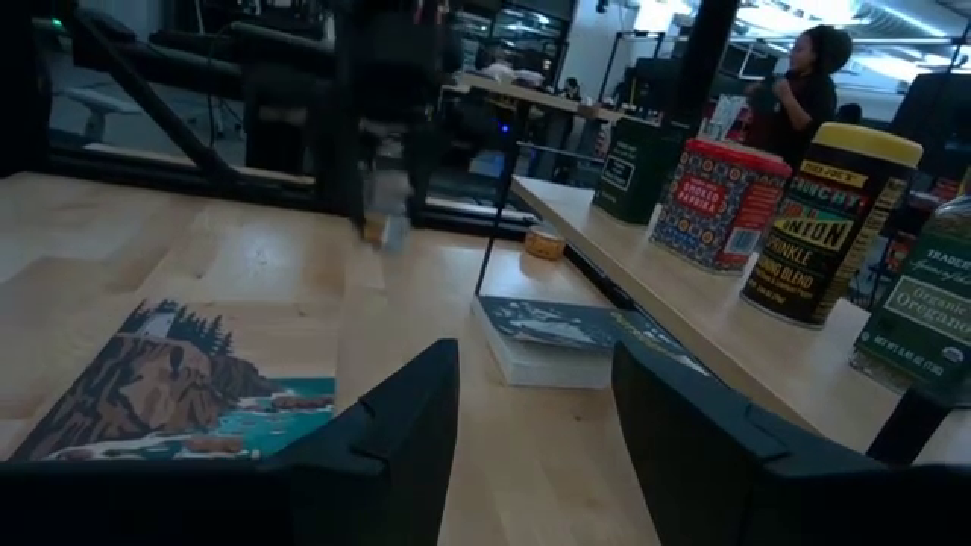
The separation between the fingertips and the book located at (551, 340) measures 35.7 cm.
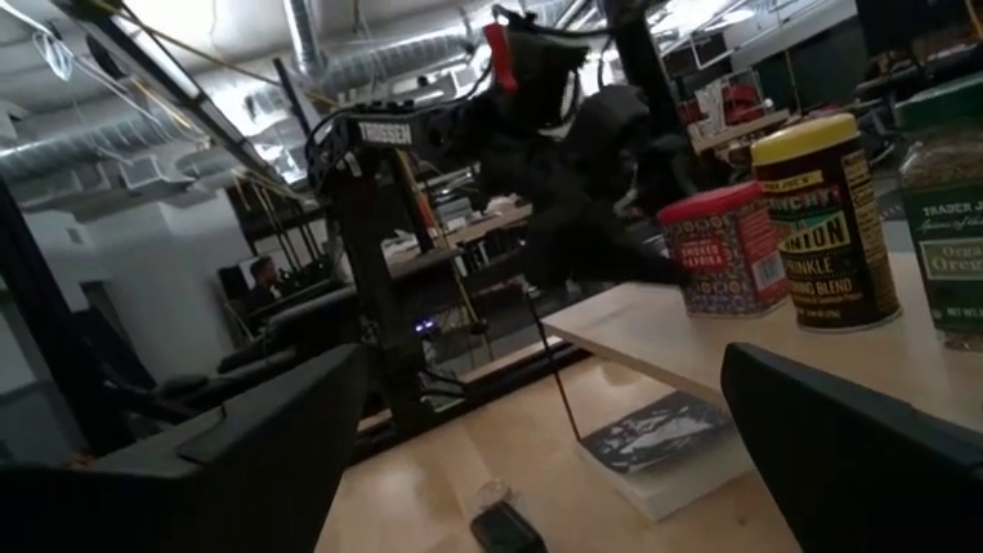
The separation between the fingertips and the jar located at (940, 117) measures 19.7 cm.
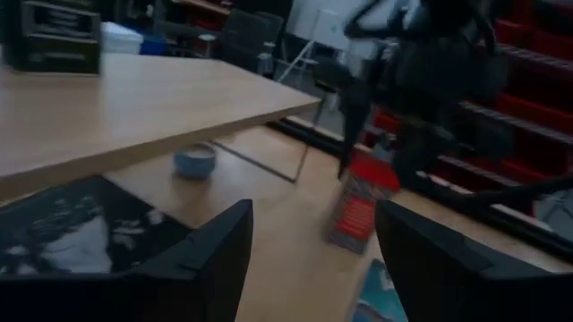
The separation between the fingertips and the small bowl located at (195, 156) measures 33.5 cm.
